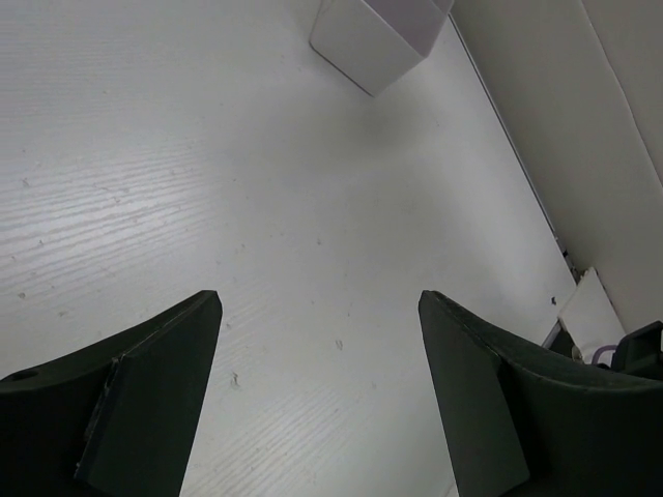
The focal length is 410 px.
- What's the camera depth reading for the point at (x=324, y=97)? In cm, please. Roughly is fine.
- Approximately 39 centimeters.
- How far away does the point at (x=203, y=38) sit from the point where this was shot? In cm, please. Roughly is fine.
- Approximately 32 centimeters.
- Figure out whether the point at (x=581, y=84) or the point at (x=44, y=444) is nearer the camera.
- The point at (x=44, y=444).
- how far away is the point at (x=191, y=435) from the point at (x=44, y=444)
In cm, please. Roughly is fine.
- Approximately 6 centimeters.
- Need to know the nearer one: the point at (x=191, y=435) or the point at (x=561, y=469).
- The point at (x=561, y=469).
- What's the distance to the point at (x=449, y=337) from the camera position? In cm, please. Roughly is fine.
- Approximately 11 centimeters.
